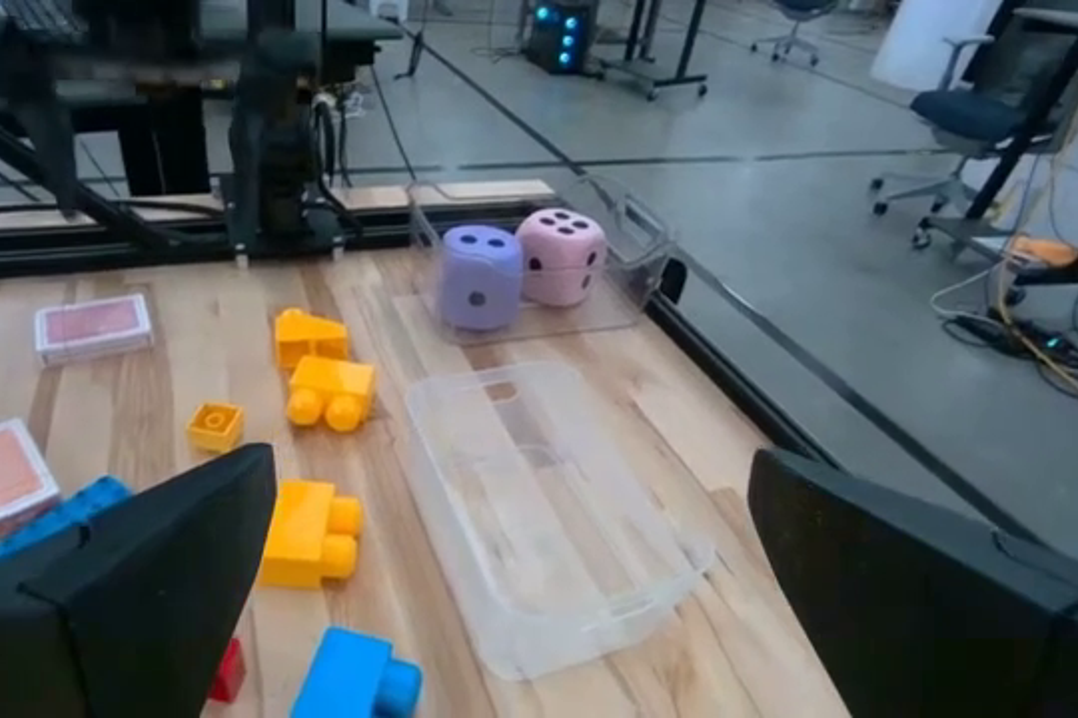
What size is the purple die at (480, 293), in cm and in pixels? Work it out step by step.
Physical size ~ 10.4 cm
Edge pixels: (480, 226), (480, 330)
Apparent size = 330 - 226 = 104 px
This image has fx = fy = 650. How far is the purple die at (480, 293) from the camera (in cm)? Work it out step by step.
Distance = focal length * physical size / apparent size = 650 * 10.4 / 104 = 65.0 cm
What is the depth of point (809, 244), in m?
3.088
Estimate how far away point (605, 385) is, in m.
0.620
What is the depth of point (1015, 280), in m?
2.730
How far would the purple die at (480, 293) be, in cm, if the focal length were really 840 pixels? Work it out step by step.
Distance = focal length * physical size / apparent size = 840 * 10.4 / 104 = 84.0 cm
